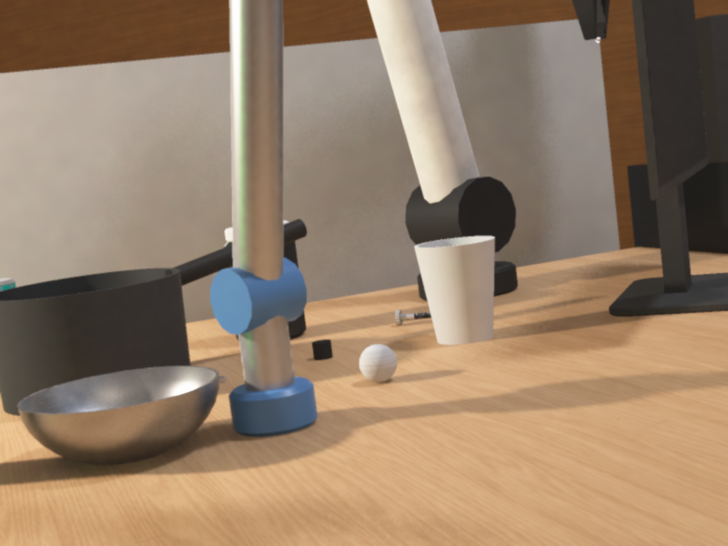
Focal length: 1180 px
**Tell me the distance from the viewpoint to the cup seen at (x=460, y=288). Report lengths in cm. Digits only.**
124

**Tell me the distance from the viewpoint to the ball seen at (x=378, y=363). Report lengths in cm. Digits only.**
109

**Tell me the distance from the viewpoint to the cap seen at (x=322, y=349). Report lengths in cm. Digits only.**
126

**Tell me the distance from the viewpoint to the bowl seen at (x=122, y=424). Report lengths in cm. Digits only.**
88

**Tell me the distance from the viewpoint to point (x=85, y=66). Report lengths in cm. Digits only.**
169

